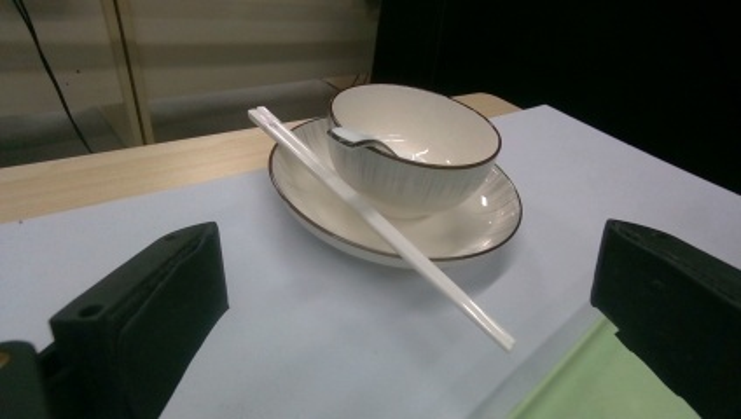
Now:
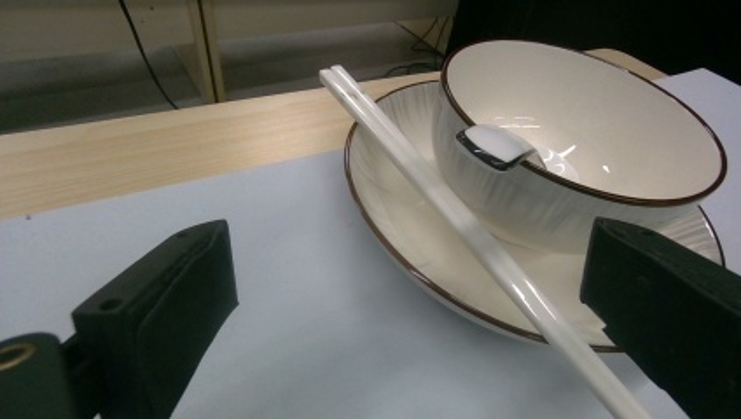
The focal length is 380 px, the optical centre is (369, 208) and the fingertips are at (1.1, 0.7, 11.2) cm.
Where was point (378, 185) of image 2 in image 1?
[295, 186]
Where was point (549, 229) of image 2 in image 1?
[399, 192]
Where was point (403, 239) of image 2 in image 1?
[317, 219]
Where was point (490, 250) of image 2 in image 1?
[366, 210]
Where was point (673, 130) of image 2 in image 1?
[477, 128]
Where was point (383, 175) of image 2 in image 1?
[298, 179]
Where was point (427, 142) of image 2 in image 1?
[327, 153]
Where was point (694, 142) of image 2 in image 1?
[485, 133]
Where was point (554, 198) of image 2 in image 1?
[395, 170]
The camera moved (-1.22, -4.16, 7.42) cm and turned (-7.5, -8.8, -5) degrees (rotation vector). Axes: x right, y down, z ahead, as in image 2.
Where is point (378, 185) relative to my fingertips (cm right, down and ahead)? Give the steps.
Same point in image 1: (295, 186)
Lens distortion: small
With the camera's turn undone = (295, 186) rotated by (7.5, 8.8, 5) degrees = (358, 132)
Shift in y = 132 - 185 = -53 px
Pixels from centre = 132 - 208 = -76 px
Depth = (focal length * move down - pixels from centre * move ahead) / shift = (380 * (-4.16) - (-76) * 7.42) / (-53) = (-1580.8 - (-563.92)) / (-53) = -1016.88 / (-53) = 19.2 cm
Right of the camera = (x - centre x) * depth / focal length = (378 - 369) * 19.2 / 380 = 0.5 cm
Down from the camera = (y - centre y) * depth / focal length = (185 - 208) * 19.2 / 380 = -1.2 cm
From the fingertips = (right, down, depth) - fingertips = (0.5, -1.2, 19.2) - (1.1, 0.7, 11.2) = (-0.6, -1.9, 8.0) cm
Would the fingertips close on that exact spot? no
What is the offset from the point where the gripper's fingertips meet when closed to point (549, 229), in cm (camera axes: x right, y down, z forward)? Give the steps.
Same point in image 1: (399, 192)
Lens distortion: small
With the camera's turn undone = (399, 192) rotated by (7.5, 8.8, 5) degrees = (463, 146)
Shift in x = 463 - 549 = -86 px
Pixels from centre = 463 - 369 = 94 px
Depth = (focal length * move right - pixels from centre * move ahead) / shift = (380 * (-1.22) - 94 * 7.42) / (-86) = (-463.6 - 697.48) / (-86) = -1161.08 / (-86) = 13.5 cm
Right of the camera = (x - centre x) * depth / focal length = (549 - 369) * 13.5 / 380 = 6.4 cm
Down from the camera = (y - centre y) * depth / focal length = (229 - 208) * 13.5 / 380 = 0.7 cm
From the fingertips = (right, down, depth) - fingertips = (6.4, 0.7, 13.5) - (1.1, 0.7, 11.2) = (5.3, 0.0, 2.3) cm
Would the fingertips close on that exact spot? no
